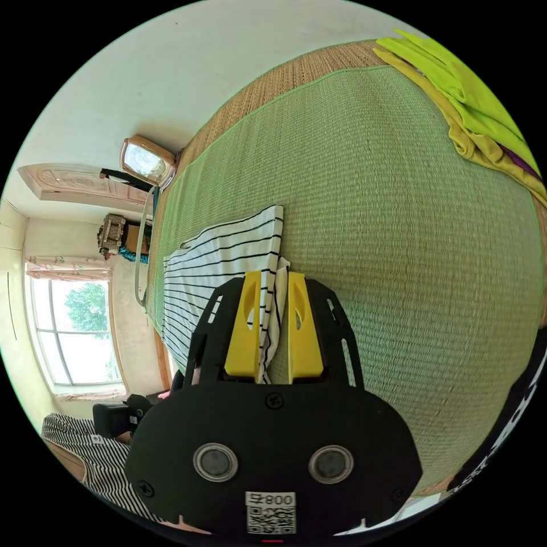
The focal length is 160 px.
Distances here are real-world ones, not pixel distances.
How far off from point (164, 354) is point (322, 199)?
3718mm

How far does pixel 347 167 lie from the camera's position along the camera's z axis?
0.142 m

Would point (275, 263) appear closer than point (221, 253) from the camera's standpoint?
Yes

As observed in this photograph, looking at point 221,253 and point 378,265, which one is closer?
point 378,265

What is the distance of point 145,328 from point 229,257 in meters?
3.359

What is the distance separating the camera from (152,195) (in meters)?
0.858

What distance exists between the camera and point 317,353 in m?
0.066

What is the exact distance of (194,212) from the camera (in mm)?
393

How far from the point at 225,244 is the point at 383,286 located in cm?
23.6

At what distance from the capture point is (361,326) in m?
0.134

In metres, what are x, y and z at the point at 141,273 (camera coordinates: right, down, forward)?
(-2.369, -0.083, 2.231)

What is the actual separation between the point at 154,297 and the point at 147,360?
9.672ft

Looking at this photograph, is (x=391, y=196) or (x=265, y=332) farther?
(x=265, y=332)

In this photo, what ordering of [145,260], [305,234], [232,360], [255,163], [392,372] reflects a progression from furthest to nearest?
[145,260] > [255,163] > [305,234] > [392,372] > [232,360]

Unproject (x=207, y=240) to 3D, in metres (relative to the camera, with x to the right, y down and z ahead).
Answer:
(-0.138, -0.077, 0.302)

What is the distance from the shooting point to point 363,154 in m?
0.128

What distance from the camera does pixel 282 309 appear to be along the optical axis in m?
0.190

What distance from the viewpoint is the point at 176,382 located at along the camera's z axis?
415mm

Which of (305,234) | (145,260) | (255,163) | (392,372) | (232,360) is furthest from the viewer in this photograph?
(145,260)

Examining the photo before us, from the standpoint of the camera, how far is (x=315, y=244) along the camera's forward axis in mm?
170

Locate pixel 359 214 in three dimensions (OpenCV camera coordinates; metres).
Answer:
(0.084, -0.063, 0.137)

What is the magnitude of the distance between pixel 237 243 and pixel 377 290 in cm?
20.4

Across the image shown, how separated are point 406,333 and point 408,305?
2.5 centimetres
